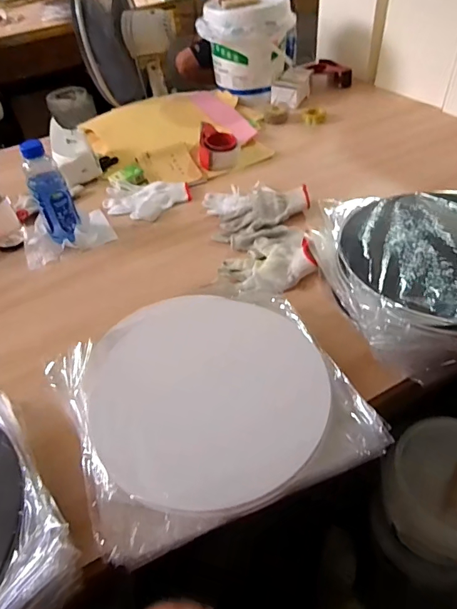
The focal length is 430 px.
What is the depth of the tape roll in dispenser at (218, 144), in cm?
107.5
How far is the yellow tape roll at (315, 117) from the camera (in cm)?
122.7
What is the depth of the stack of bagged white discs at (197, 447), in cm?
57.0
